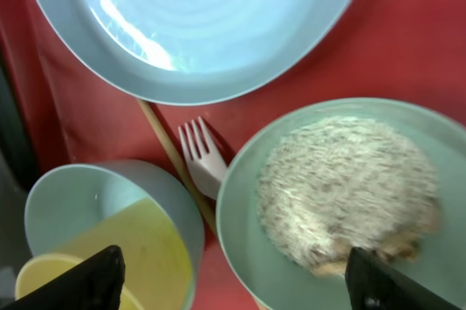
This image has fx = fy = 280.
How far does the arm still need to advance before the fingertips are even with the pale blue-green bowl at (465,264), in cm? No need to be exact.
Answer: About 2 cm along the axis.
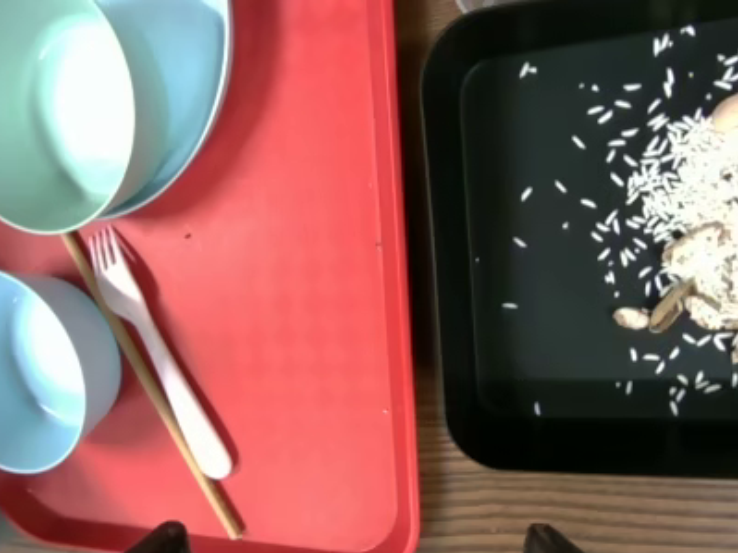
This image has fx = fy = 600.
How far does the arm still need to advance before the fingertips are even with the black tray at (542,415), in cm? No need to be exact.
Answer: About 18 cm along the axis.
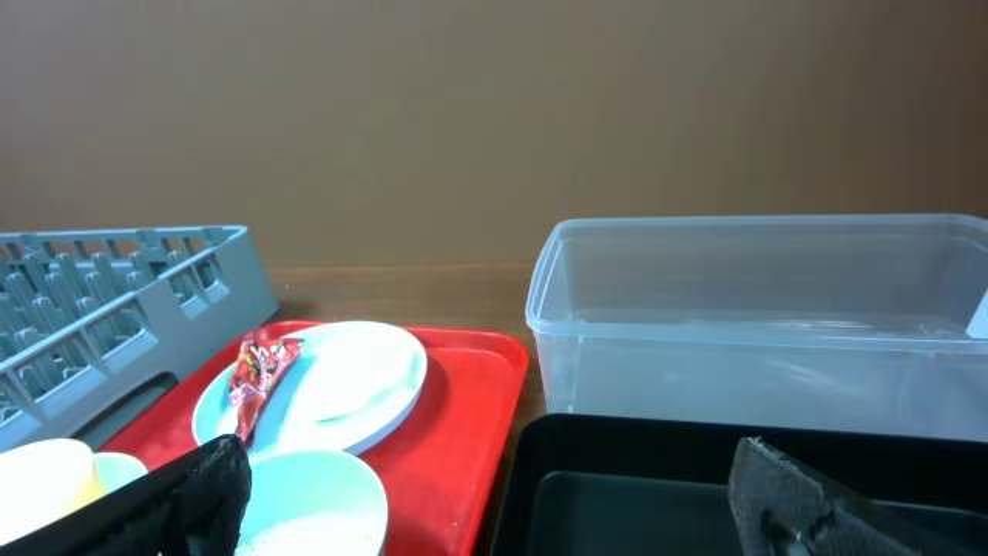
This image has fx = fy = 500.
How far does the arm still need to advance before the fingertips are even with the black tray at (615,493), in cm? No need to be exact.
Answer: About 15 cm along the axis.
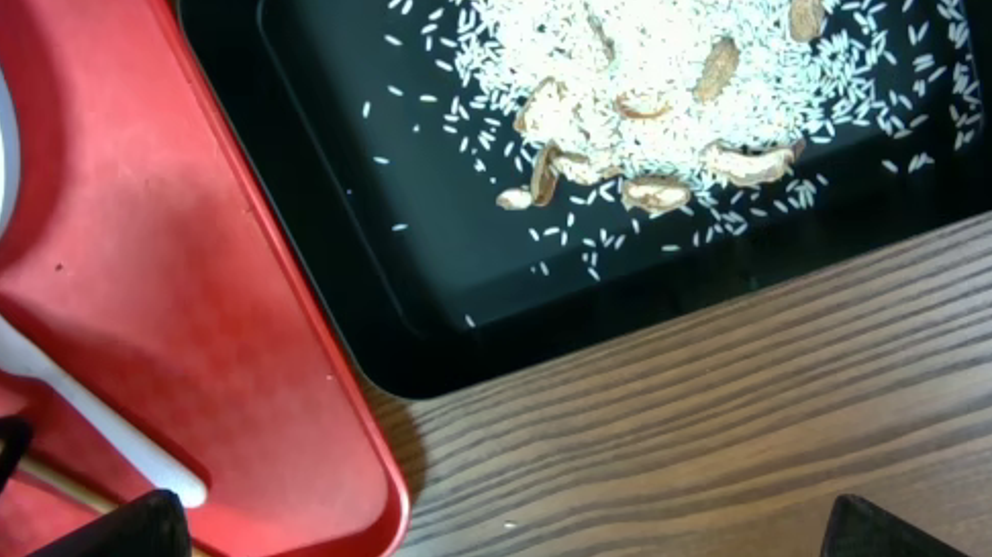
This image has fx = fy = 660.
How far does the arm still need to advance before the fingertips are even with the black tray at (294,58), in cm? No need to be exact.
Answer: About 21 cm along the axis.
